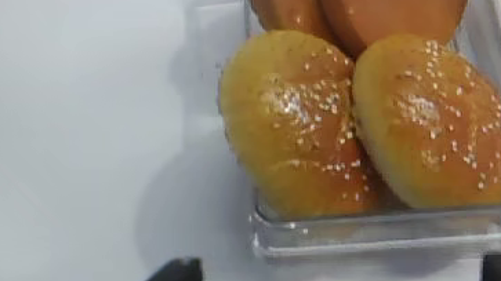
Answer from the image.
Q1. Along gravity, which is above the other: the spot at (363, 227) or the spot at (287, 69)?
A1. The spot at (287, 69).

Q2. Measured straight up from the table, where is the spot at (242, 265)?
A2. 0.0 centimeters.

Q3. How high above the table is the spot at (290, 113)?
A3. 6.9 centimeters.

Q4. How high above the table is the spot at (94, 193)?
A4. 0.0 centimeters.

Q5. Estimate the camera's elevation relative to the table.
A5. 28.0 centimeters.

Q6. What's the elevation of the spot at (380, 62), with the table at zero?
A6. 6.4 centimeters.

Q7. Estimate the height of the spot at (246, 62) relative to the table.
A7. 7.2 centimeters.

